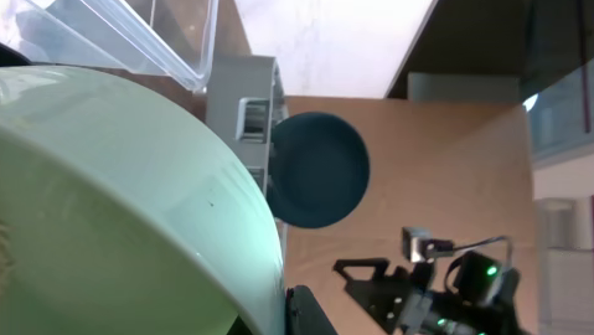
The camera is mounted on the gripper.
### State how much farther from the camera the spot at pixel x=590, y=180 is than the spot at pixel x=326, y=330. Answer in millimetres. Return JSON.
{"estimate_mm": 2084}

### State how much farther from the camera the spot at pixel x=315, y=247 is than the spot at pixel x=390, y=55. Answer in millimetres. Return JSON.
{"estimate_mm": 233}

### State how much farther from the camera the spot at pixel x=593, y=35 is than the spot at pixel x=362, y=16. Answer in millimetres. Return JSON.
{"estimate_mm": 441}

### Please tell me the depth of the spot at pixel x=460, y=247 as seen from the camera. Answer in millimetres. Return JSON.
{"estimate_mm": 548}

